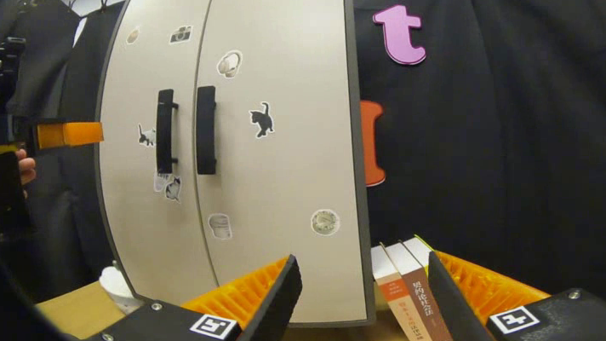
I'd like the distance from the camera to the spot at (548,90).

546 mm

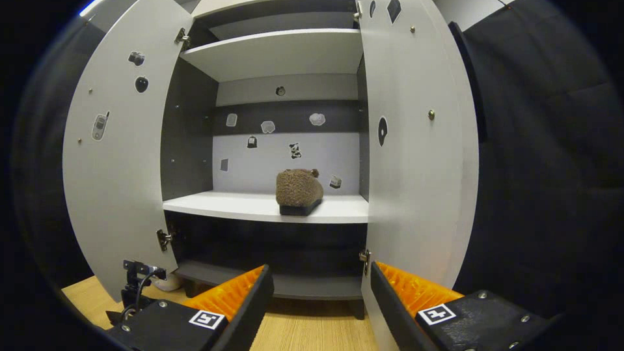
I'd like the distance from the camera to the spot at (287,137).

659 mm

